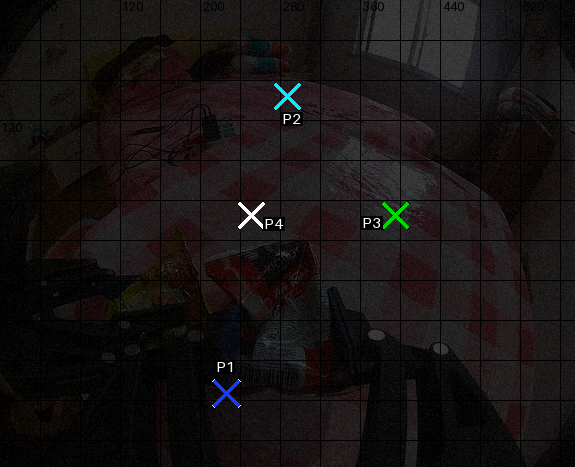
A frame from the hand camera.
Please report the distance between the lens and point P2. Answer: 1.033 metres
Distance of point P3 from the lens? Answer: 0.268 metres
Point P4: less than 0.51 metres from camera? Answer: Yes
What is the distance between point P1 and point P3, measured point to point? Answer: 0.271 metres
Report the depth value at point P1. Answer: 0.078 metres
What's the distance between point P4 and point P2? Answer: 1.086 metres
